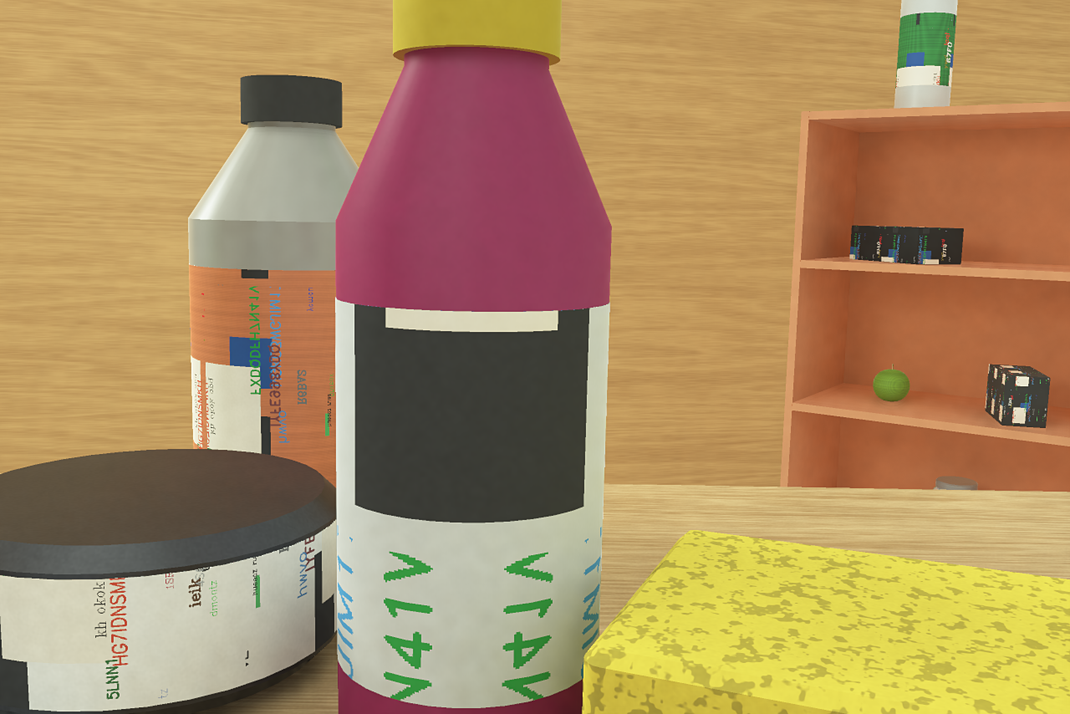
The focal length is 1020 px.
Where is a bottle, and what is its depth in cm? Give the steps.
Pixel: (471, 378)
Edges: (336, 357), (608, 357)
Span in the image = 608 − 336 = 272 px
Actual span ≈ 4.8 cm
Distance from the camera = focal length × actual span ÷ span in the image = 1020 × 4.8 ÷ 272 = 18.0 cm
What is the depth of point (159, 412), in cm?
245.9
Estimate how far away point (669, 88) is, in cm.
257.6
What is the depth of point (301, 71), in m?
2.41
